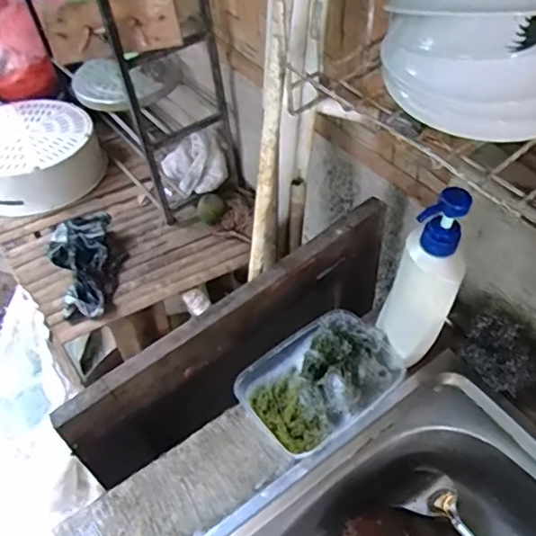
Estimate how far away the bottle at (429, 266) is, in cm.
55.2
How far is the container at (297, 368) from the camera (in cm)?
60.6
